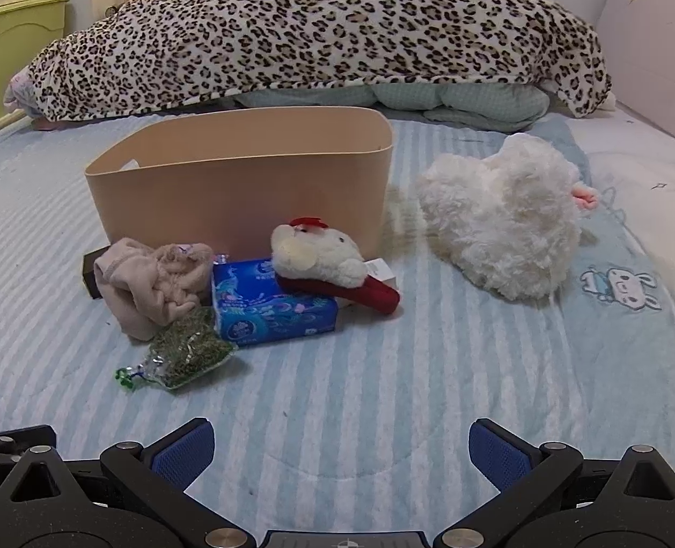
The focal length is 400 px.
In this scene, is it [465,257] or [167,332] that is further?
[465,257]

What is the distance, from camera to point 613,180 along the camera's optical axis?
1.716 feet

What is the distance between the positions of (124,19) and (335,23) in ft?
1.887

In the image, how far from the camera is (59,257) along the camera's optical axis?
1.287 feet

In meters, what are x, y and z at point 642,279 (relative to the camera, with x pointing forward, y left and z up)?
(0.363, -0.347, 0.007)

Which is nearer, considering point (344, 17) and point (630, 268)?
point (630, 268)

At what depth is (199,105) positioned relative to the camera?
0.852m

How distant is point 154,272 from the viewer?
10.52 inches

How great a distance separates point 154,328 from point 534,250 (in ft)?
1.037

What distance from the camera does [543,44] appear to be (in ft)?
2.109

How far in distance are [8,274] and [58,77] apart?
736 mm

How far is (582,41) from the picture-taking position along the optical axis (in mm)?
617

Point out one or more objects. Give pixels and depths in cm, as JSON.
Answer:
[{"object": "small plush toy", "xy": [328, 267], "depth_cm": 28.5}, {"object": "blue tissue pack", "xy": [272, 308], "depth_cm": 28.8}]

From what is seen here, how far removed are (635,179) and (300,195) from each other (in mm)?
523

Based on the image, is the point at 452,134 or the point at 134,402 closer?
the point at 134,402

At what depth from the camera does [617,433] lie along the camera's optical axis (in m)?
0.230

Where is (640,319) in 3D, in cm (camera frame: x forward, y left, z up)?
(32.2, -30.8, -3.5)

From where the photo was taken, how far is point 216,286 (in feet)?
0.978
